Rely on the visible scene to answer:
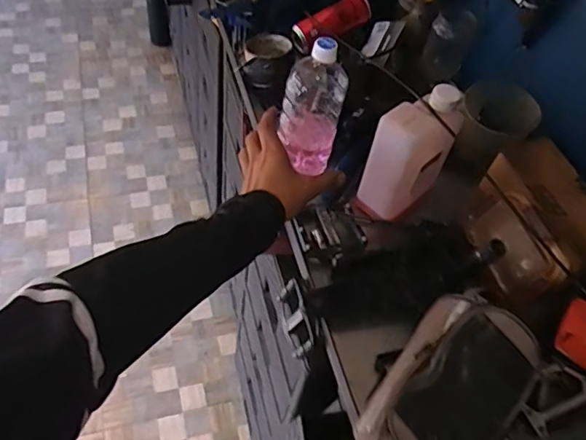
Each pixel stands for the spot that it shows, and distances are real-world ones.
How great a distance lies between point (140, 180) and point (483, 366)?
1500 mm

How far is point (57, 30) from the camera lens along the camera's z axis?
7.306ft

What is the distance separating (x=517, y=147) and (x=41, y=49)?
1971 mm

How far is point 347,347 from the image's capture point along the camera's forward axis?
2.155 ft

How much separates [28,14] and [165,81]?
2.387ft

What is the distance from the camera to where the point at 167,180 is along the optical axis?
1.85 meters

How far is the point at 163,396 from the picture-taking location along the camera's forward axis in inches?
55.81

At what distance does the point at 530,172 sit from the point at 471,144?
0.379 ft

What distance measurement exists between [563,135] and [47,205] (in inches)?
60.15

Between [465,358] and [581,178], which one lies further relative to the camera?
[581,178]

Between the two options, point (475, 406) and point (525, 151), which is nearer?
point (475, 406)

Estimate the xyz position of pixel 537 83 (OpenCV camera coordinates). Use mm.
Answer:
(369, -206, 809)

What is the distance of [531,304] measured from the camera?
66.6cm

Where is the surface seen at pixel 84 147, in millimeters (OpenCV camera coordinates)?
(-738, -256, 1895)

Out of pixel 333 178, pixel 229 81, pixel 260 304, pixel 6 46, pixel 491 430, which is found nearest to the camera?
pixel 491 430

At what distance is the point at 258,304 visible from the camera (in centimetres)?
108.2

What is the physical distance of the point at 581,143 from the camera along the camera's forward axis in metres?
0.75

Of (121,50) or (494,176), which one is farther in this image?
(121,50)

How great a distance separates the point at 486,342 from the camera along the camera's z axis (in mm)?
549

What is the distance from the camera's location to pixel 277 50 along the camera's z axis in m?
0.93

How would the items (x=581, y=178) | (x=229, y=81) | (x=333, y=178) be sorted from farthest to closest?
(x=229, y=81) → (x=581, y=178) → (x=333, y=178)

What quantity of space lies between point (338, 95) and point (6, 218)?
1.37m

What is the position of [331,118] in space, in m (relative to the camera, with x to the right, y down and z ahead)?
(0.053, -0.140, 0.741)
